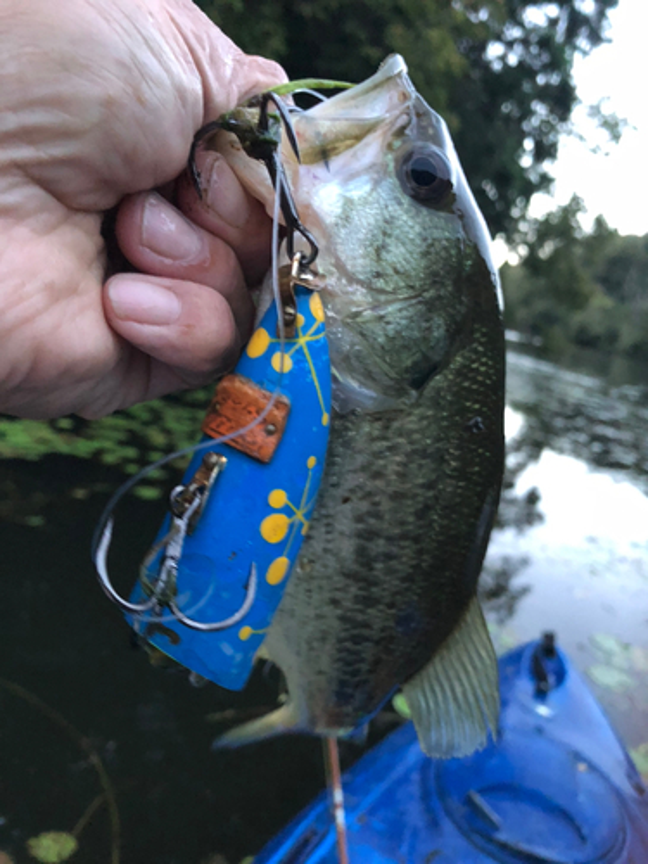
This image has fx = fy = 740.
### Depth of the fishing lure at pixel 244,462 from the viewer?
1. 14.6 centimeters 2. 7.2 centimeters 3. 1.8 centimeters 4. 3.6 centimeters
1

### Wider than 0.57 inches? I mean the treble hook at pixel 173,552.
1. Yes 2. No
1

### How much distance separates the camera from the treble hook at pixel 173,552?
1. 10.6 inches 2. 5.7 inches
2

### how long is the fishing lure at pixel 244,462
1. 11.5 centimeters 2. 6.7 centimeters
1

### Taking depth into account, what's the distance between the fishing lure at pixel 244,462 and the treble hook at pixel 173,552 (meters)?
0.022 meters.

